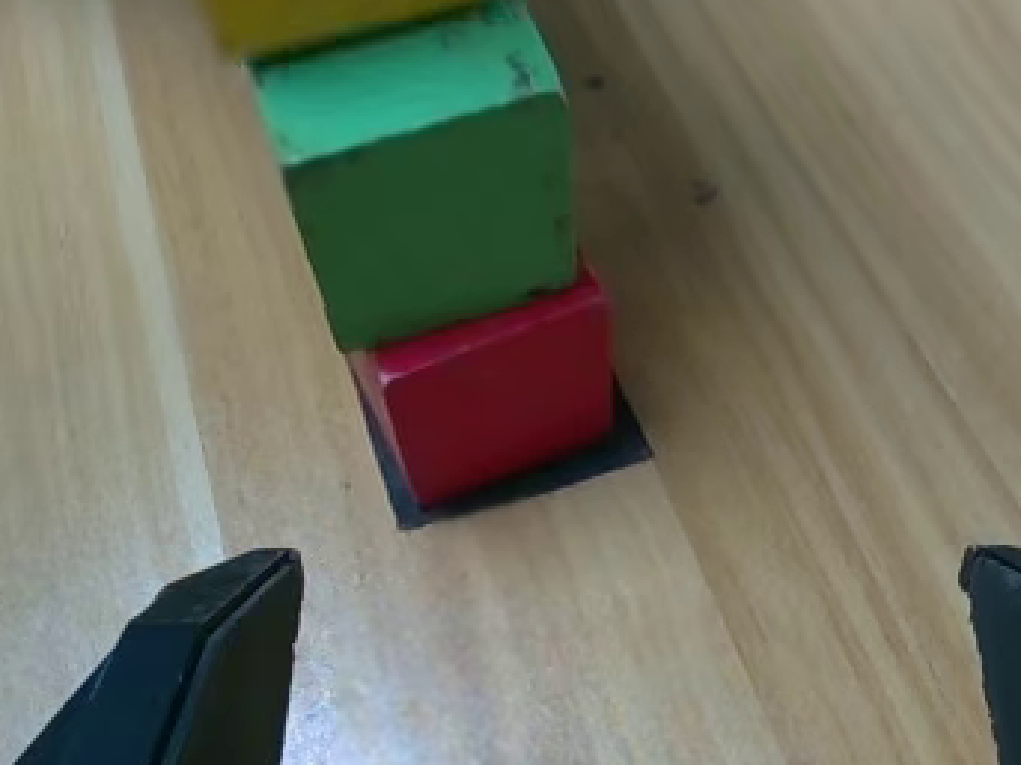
Weighing the green block at column 424, row 180 against the red block at column 495, row 397 for camera distance, the nearer is the green block.
The actual distance between the green block at column 424, row 180 and the red block at column 495, row 397 is close to 2 inches.
